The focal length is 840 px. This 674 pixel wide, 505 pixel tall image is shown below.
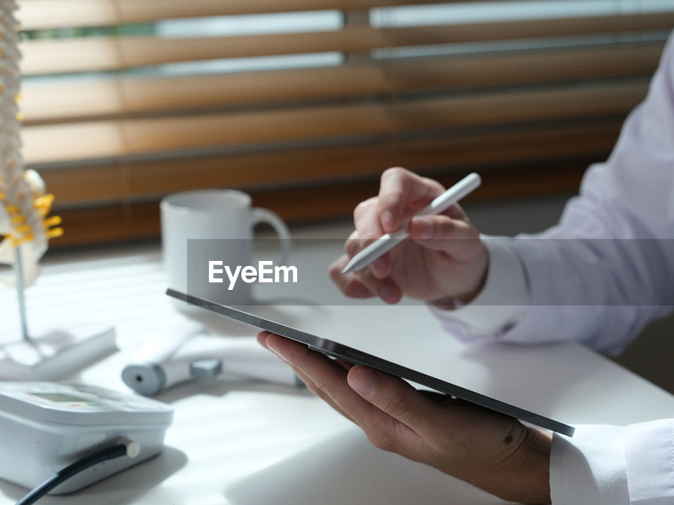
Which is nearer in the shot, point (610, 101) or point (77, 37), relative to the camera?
point (77, 37)

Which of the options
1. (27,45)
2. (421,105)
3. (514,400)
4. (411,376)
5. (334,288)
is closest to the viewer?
(411,376)

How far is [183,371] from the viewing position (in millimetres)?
763

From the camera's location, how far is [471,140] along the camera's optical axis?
56.7 inches

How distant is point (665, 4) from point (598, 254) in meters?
0.78

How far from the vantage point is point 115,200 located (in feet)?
4.14

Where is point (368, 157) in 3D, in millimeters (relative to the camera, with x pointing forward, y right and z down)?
(1363, 50, -153)

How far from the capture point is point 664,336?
1.35 m

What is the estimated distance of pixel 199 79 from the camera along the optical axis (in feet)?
4.10

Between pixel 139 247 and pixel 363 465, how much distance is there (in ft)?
2.25

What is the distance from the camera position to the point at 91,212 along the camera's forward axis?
125cm

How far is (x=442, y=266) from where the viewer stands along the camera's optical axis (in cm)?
86

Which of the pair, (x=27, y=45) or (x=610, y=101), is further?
(x=610, y=101)

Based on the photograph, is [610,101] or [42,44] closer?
[42,44]

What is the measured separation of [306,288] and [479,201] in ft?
1.63

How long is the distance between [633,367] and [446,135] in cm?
49

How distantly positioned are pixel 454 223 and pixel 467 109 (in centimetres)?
62

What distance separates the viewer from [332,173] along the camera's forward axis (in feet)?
4.36

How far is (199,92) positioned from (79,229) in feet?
0.87

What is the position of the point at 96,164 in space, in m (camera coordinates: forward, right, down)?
(1.24, -0.35, -0.13)

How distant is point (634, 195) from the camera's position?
103cm

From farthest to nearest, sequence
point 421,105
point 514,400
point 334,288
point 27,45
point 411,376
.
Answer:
point 421,105 → point 27,45 → point 334,288 → point 514,400 → point 411,376

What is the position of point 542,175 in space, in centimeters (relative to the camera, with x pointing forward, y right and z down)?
(148, 36, -13)
